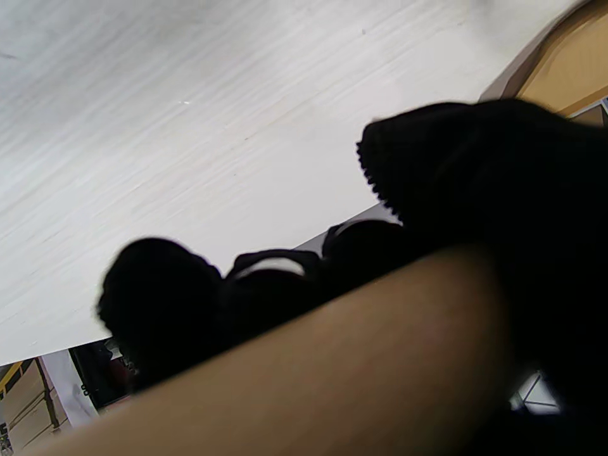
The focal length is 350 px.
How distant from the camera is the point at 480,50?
0.705 ft

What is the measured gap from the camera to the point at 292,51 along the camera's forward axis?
0.152 meters

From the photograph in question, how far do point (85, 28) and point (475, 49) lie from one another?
0.209 m

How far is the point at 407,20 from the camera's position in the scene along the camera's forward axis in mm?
161

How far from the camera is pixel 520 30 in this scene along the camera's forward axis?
0.688 feet

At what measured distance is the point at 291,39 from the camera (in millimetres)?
145

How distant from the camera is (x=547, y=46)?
240mm

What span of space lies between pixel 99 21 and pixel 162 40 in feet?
0.068

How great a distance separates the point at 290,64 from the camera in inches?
6.25

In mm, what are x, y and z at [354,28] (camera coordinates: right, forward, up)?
(22, 153, 89)

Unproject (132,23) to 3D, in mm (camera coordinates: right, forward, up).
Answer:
(-57, 112, 67)

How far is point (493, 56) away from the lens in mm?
229

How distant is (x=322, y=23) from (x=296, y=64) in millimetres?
22

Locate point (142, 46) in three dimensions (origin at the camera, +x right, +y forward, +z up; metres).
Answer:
(-0.057, 0.121, 0.064)

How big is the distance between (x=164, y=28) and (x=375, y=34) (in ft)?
0.313

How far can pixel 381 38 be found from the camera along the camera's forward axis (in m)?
0.166
